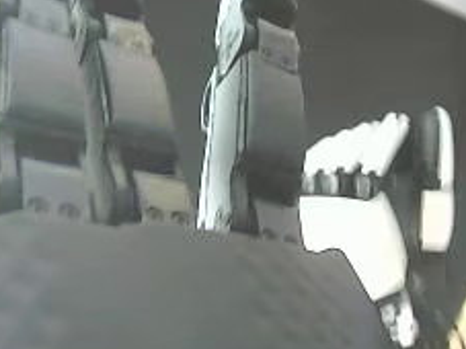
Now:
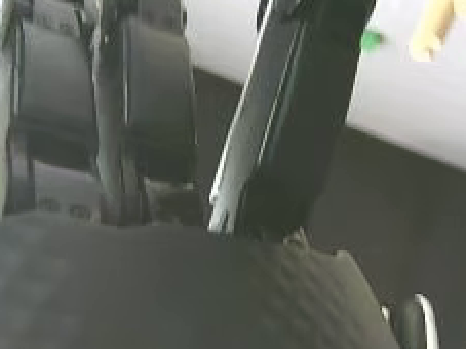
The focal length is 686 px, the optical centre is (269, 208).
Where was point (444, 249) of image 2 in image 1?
out of view
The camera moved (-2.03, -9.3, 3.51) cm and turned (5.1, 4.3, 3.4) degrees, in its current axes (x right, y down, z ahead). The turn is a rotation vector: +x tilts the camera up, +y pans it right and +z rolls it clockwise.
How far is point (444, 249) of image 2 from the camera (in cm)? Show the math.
Match in image 1: out of view, so can't triangulate
Depth by eye ≈ 91.2 cm
